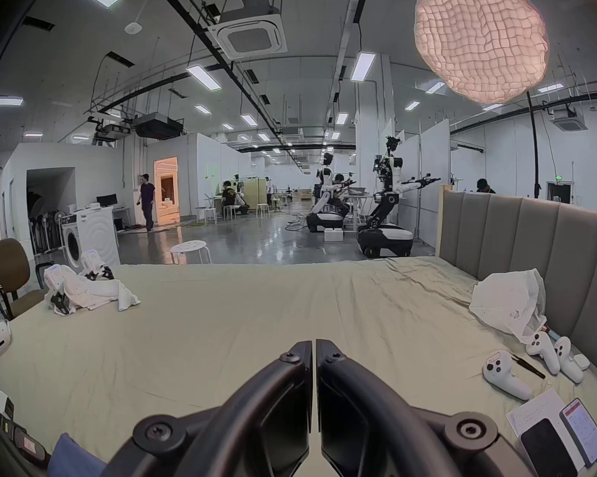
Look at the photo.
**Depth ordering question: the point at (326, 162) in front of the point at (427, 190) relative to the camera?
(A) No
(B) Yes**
A

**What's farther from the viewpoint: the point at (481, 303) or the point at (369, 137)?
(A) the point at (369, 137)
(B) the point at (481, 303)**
A

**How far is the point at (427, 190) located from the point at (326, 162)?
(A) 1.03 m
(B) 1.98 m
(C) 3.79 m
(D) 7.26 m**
B

